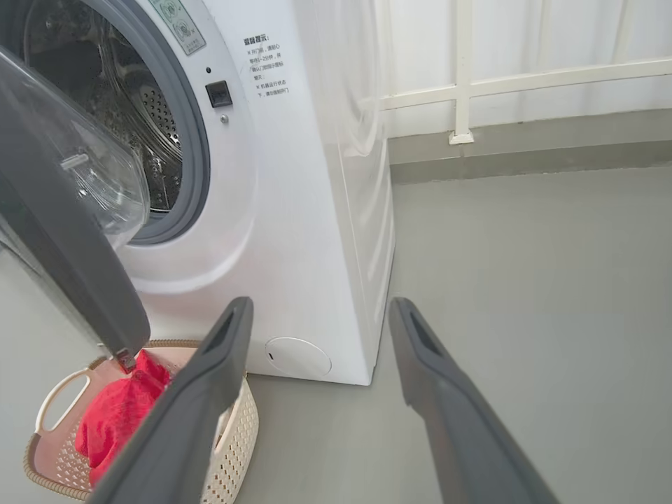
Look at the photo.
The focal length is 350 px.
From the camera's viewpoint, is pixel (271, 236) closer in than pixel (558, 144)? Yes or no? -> Yes
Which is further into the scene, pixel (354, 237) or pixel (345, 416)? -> Pixel (345, 416)
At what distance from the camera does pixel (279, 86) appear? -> Approximately 27.6 centimetres
